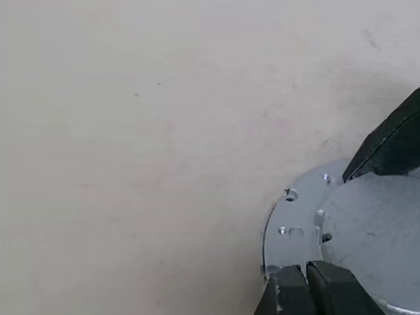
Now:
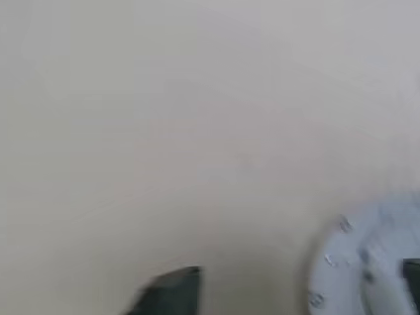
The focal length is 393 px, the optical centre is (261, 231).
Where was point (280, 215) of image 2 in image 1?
[224, 209]
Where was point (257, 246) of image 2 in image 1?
[200, 245]
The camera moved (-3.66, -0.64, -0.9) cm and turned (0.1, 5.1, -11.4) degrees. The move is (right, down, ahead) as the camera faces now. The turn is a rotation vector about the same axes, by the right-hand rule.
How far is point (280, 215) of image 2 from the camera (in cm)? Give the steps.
Same point in image 1: (224, 209)
Lens distortion: small
Without the rotation = (224, 209) rotated by (-0.1, -5.1, 11.4) degrees = (194, 199)
Disparity in x = 194 − 280 = -86 px
Pixels from centre = 194 − 261 = -67 px
Depth = (focal length × move right − pixels from centre × move ahead) ÷ disparity = (393 × (-3.66) − (-67) × (-0.9)) ÷ (-86) = (-1438.38 − 60.3) ÷ (-86) = -1498.68 ÷ (-86) = 17.4 cm
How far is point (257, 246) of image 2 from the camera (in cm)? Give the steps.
Same point in image 1: (200, 245)
Lens distortion: small
Without the rotation = (200, 245) rotated by (-0.1, -5.1, 11.4) degrees = (162, 230)
Disparity in x = 162 − 257 = -95 px
Pixels from centre = 162 − 261 = -99 px
Depth = (focal length × move right − pixels from centre × move ahead) ÷ disparity = (393 × (-3.66) − (-99) × (-0.9)) ÷ (-95) = (-1438.38 − 89.1) ÷ (-95) = -1527.48 ÷ (-95) = 16.1 cm
